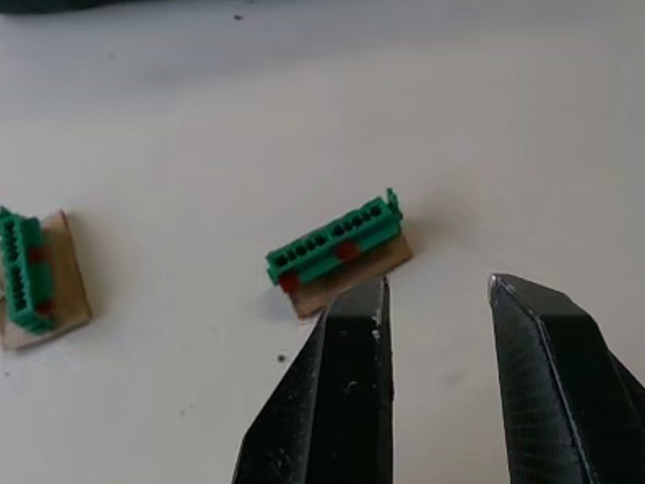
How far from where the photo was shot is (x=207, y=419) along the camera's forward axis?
20.6 centimetres

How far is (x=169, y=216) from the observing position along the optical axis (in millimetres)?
251

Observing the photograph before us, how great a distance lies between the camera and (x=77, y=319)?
0.231 metres

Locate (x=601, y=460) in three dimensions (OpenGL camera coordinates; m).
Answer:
(0.027, -0.021, -0.059)

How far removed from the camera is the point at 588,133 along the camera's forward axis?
240 millimetres

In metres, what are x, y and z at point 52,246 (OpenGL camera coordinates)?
(-0.100, -0.002, -0.248)

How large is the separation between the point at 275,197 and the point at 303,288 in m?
0.046

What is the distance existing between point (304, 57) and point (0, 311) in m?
0.157

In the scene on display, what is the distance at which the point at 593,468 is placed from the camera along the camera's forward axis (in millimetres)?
58

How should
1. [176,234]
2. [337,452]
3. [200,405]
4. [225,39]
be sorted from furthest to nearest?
[225,39], [176,234], [200,405], [337,452]

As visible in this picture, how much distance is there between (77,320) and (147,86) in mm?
113

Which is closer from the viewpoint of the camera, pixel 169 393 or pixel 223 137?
pixel 169 393

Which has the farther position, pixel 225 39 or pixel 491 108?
pixel 225 39

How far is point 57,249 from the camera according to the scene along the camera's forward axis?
24.7 centimetres

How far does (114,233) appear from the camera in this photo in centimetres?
25.1

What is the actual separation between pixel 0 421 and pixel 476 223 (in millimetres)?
174

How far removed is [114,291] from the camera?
238mm

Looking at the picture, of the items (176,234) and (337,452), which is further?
(176,234)

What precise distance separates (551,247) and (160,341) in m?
0.138

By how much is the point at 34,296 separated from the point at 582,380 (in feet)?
0.656

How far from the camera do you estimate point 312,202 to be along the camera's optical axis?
9.59 inches

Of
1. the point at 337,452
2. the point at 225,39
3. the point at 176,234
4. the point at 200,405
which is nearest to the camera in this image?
the point at 337,452

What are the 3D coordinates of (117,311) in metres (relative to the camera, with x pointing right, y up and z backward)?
(-0.072, -0.024, -0.233)
